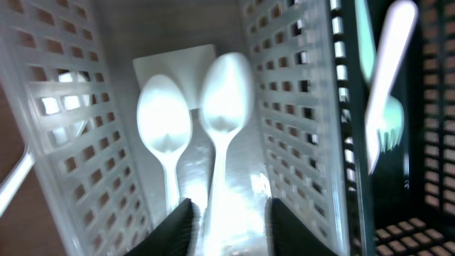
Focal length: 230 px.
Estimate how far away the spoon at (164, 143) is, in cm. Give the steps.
Real span ≈ 3.4 cm
Opposite edges: (149, 149), (190, 135)
Apparent span = √((190 - 149)² + (149 - 135)²) = 43 px
Distance = focal length × real span / apparent span = 230 × 3.4 / 43 = 18.2 cm
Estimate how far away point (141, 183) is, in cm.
18.4
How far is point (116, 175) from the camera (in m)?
0.149
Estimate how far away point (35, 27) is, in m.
0.099
